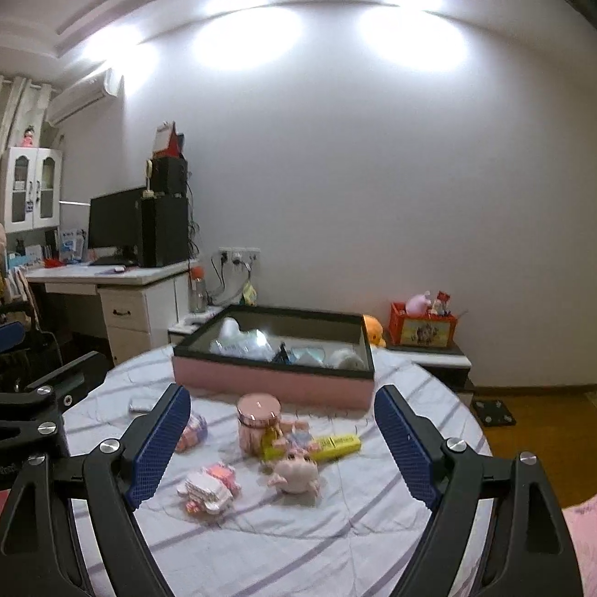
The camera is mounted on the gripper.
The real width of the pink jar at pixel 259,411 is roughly 4.0 cm.
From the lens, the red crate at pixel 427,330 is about 124.3 cm away.
